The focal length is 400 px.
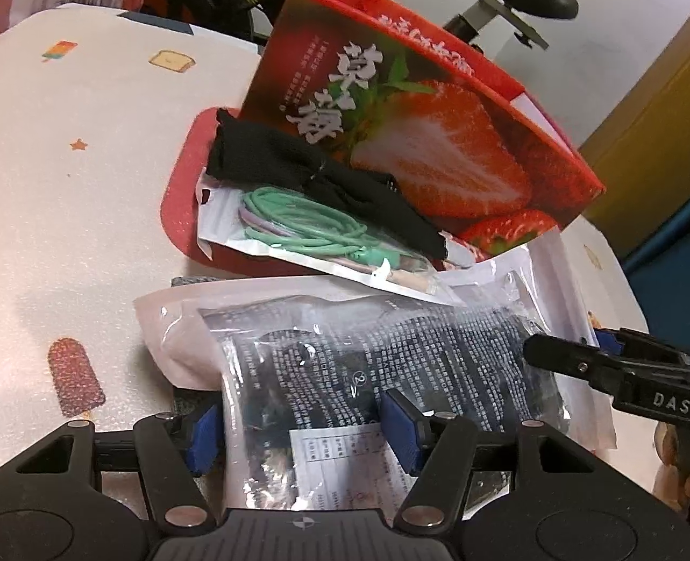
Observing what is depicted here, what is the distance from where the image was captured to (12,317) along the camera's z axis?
137 millimetres

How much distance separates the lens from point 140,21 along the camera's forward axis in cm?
36.7

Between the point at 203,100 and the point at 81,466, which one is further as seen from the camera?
the point at 203,100

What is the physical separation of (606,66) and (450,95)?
0.71 metres

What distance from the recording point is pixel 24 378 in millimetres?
127

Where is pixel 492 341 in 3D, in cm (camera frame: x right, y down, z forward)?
(8.3, 3.3, 21.2)

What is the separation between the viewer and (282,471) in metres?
0.13

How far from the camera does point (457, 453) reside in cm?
8.4

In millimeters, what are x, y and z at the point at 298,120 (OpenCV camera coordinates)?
(-32, -119, 282)

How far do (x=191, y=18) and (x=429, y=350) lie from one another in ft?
2.79

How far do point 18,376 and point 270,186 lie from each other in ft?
0.57

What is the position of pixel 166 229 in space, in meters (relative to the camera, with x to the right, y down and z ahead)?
(-0.100, -0.030, 0.211)

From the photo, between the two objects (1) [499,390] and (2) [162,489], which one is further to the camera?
(1) [499,390]

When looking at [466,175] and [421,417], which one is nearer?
[421,417]

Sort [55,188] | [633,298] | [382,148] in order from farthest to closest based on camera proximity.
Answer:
1. [633,298]
2. [382,148]
3. [55,188]

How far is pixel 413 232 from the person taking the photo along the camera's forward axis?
276 millimetres

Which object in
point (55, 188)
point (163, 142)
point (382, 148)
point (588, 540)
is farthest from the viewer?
point (382, 148)

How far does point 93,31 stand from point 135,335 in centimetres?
36.7

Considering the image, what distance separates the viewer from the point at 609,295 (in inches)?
20.74

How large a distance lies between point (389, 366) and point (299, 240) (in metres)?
0.08

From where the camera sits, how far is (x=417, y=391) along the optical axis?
171 mm

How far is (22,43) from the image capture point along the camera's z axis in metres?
0.24

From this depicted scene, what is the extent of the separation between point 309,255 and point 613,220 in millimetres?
843
